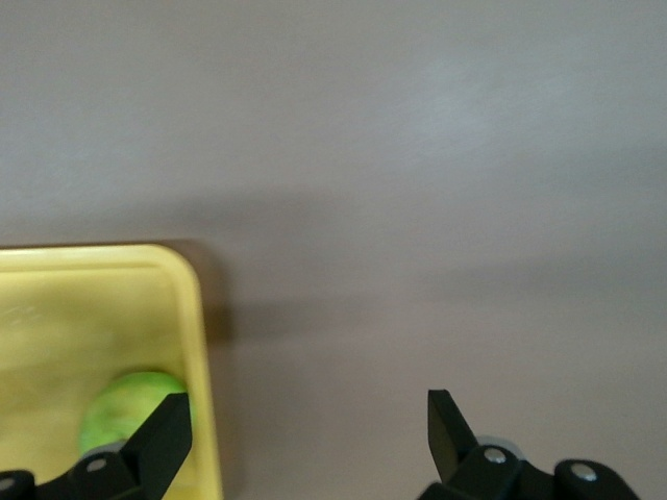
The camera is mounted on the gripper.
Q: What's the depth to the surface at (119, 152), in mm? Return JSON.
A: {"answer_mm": 318}
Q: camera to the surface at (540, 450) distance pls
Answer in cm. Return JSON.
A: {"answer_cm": 38.0}
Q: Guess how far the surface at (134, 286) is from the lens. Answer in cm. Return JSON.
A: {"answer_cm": 33.6}
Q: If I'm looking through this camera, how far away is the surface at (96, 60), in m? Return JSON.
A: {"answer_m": 0.304}
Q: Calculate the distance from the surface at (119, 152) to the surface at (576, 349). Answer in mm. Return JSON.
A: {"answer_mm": 424}
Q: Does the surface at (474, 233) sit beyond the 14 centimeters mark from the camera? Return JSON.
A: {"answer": true}
